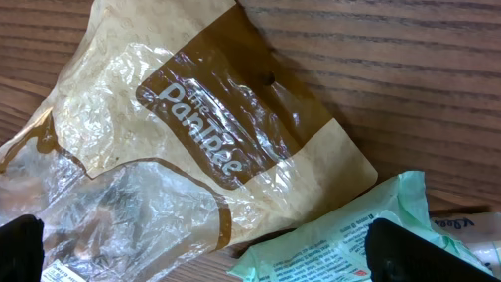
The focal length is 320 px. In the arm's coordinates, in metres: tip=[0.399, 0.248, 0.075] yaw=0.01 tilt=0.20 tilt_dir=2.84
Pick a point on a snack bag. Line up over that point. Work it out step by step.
Snack bag: at (179, 155)
Where the gripper would land: (237, 144)
Gap right in the image ≈ -0.029 m
Gap up in the image ≈ -0.009 m
Image right, in the arm's axes = (cos(yaw), sin(yaw)) = (cos(0.01), sin(0.01)) = (1.000, 0.010)
Image up, in the arm's axes = (-sin(yaw), cos(yaw)) = (-0.010, 1.000)
Move = gap right * image right + gap up * image up = -0.029 * (1.000, 0.010) + (-0.009) * (-0.010, 1.000) = (-0.029, -0.009) m
Goal = tip + move = (0.399, 0.248) + (-0.029, -0.009) = (0.370, 0.239) m
Length of the move = sqrt((-0.029)^2 + (-0.009)^2) = 0.030 m
Already lined up (within 0.02 m)? 0.030 >= 0.02, so no
